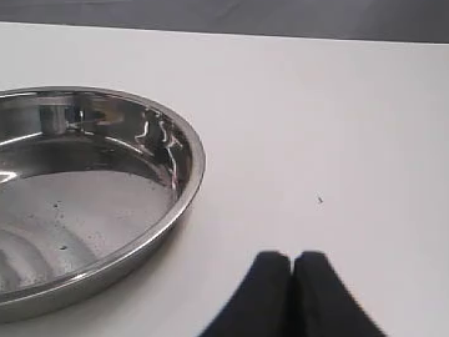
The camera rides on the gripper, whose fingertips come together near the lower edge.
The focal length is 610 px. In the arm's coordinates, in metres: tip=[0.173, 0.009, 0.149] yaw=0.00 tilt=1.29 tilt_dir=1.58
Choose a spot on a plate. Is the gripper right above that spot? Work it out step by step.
Plate: at (190, 185)
Where the gripper would land: below the picture
Error right in the picture ≈ -0.056 m
Error up in the picture ≈ 0.217 m
Picture right, in the arm's axes = (cos(yaw), sin(yaw)) = (cos(0.00), sin(0.00)) = (1.000, 0.000)
Picture up, in the arm's axes = (-sin(yaw), cos(yaw)) = (0.000, 1.000)
Move = error right · picture right + error up · picture up = -0.056 · (1.000, 0.000) + 0.217 · (0.000, 1.000) = (-0.056, 0.217) m
Target = tip + move = (0.173, 0.009) + (-0.056, 0.217) = (0.117, 0.226) m
Length of the move = √((-0.056)² + 0.217²) = 0.224 m
Lined up (within 0.02 m)? 0.224 ≥ 0.02, so no
